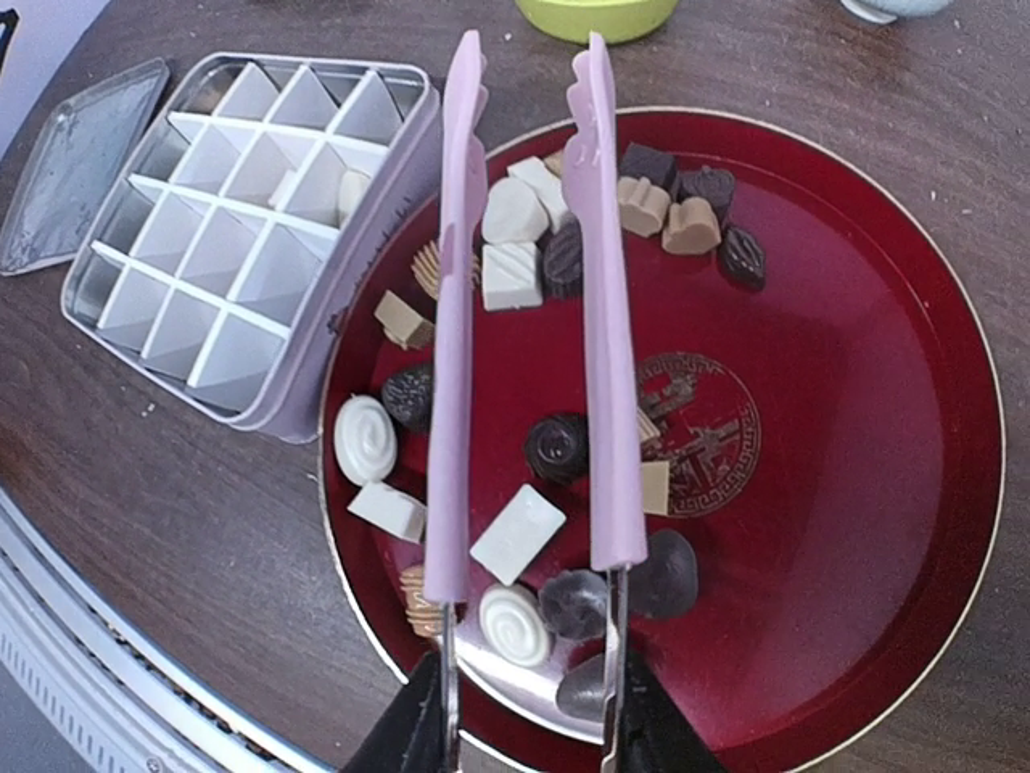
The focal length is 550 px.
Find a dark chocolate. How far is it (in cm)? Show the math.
Location: (409, 387)
Edges: (407, 369), (407, 427)
Apparent span = 427 − 369 = 58 px
Actual span ≈ 2.4 cm
Depth = focal length × actual span / apparent span = 550 × 2.4 / 58 = 22.8 cm
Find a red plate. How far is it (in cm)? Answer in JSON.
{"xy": [834, 442], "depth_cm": 21.1}
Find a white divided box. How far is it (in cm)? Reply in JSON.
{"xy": [213, 248], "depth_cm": 23.9}
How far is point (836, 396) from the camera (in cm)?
21.5
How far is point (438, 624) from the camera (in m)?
0.204
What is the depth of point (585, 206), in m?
0.099
